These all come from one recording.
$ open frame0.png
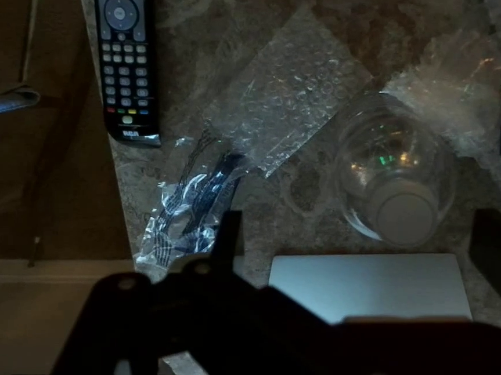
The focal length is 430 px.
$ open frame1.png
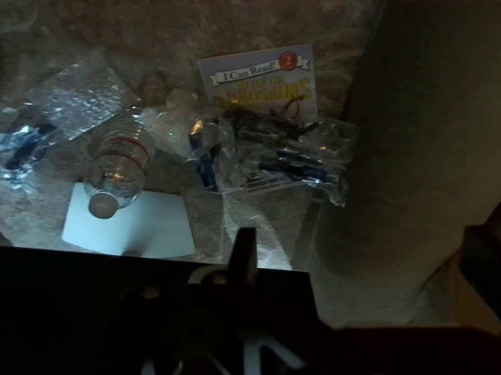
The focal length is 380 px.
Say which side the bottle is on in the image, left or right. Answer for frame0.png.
Right
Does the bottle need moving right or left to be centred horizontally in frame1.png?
Right
